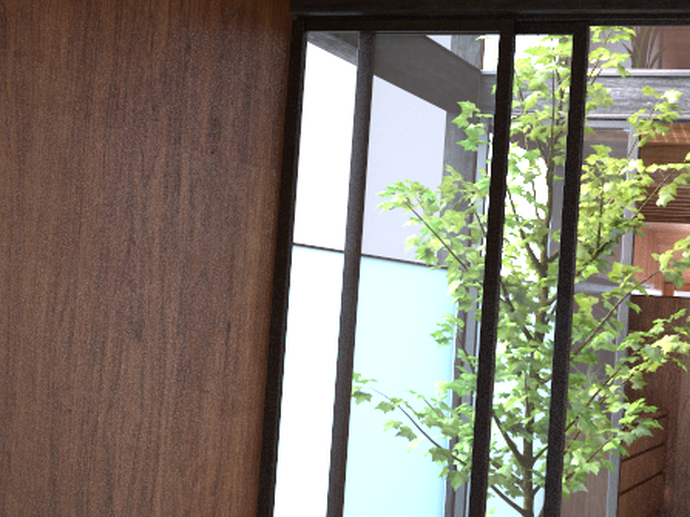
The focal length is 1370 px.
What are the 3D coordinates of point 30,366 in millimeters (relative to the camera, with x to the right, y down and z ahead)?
(-751, 259, 3356)

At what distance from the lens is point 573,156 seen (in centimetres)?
422

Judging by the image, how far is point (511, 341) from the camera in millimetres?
4284

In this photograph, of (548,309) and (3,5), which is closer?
(3,5)

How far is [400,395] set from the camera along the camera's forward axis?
437 cm

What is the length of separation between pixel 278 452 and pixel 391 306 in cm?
62

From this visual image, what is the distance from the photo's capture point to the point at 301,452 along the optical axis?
4.49m

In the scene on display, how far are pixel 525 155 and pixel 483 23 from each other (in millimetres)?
438

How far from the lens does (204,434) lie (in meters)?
4.17

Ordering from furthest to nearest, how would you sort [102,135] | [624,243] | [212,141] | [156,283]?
[624,243], [212,141], [156,283], [102,135]

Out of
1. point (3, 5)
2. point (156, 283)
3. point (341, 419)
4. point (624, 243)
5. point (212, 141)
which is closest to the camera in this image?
point (3, 5)

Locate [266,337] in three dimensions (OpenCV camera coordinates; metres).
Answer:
(-0.25, 0.26, 4.52)

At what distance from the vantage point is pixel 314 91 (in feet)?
14.9

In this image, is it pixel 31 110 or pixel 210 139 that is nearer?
pixel 31 110

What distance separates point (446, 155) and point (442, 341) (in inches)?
23.4

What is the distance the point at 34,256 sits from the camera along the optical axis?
3352 millimetres

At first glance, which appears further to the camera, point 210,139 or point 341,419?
point 341,419

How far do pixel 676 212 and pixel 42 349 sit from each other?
21.6 ft

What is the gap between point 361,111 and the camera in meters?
4.47

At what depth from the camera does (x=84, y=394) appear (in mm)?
3572

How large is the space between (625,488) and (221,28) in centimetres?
483

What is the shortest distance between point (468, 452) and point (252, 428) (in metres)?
0.71

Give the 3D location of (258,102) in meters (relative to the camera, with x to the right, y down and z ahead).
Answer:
(-0.27, -0.50, 4.39)
